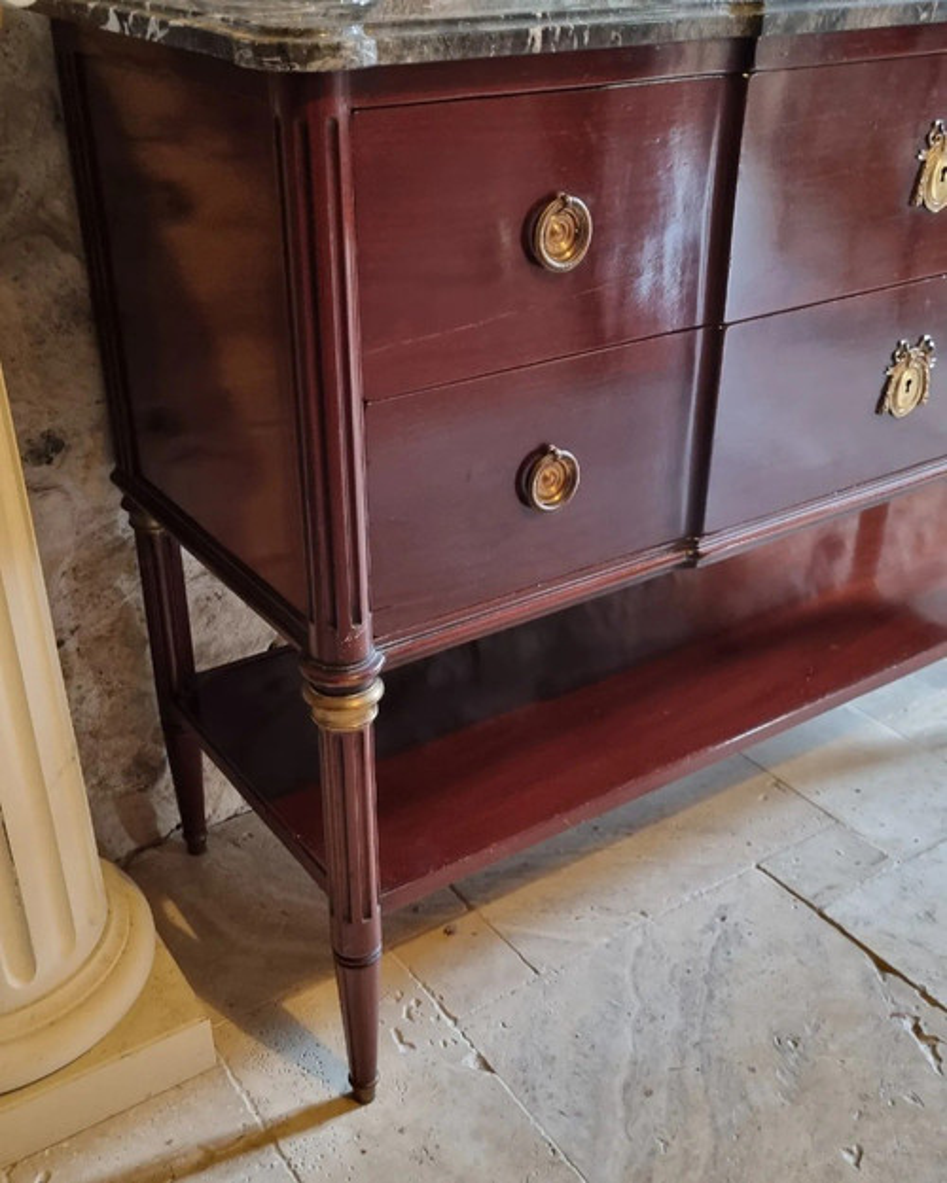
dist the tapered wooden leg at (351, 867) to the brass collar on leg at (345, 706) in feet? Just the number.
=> 0.6
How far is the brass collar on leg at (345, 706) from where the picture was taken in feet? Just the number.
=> 5.3
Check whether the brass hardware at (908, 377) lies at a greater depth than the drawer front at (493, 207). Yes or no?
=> yes
